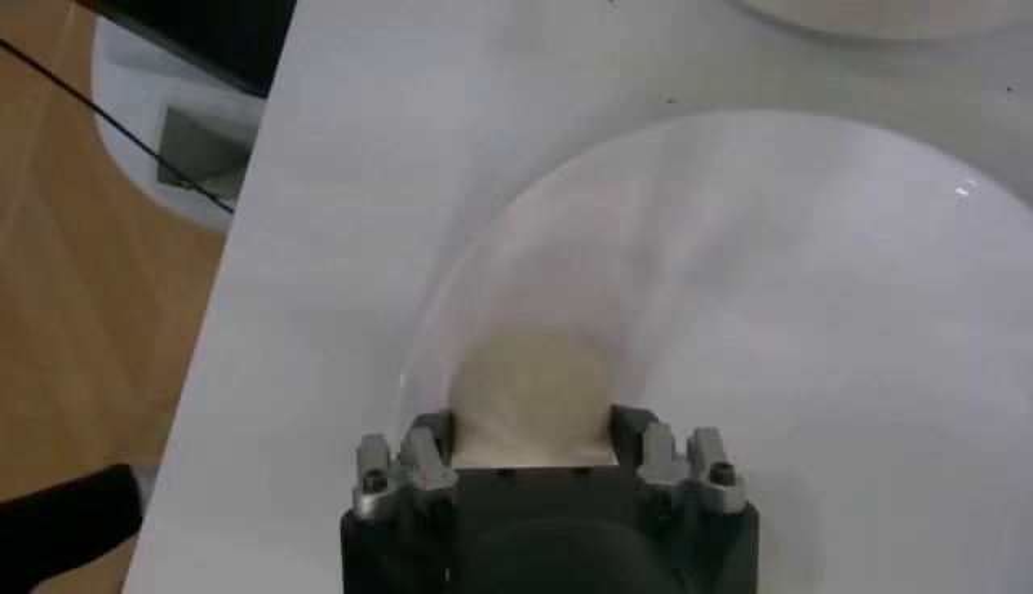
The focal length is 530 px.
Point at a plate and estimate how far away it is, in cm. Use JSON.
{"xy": [775, 305], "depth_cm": 24.2}
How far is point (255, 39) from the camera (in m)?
0.737
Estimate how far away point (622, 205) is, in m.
0.238
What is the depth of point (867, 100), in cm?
25.0
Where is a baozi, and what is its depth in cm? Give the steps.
Position in the image: (531, 388)
Edge pixels: (449, 400), (610, 393)
Apparent span = √((610 - 449)² + (400 - 393)²) = 161 px
True span ≈ 6.9 cm
Depth = focal length × true span / apparent span = 530 × 6.9 / 161 = 22.7 cm
